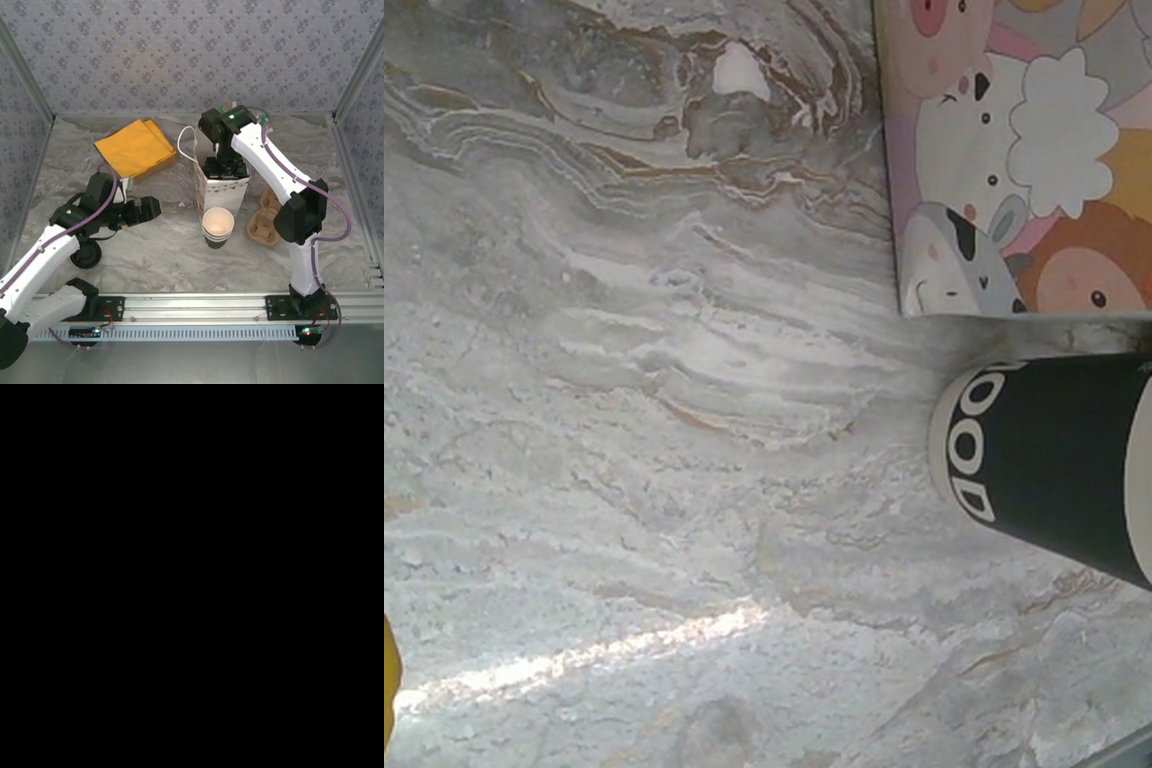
Q: How much more forward travel do the fingers need to be level with the bag at (1119, 66)?
A: The bag at (1119, 66) lies ahead of the gripper tips, along the gripper axis, by 15.5 cm.
Q: Give me the in-plane correction for aiming the gripper at the bag at (1119, 66).
A: Aiming the tool tip at the bag at (1119, 66) without moving forward requires 8.2 cm right and 4.3 cm up.
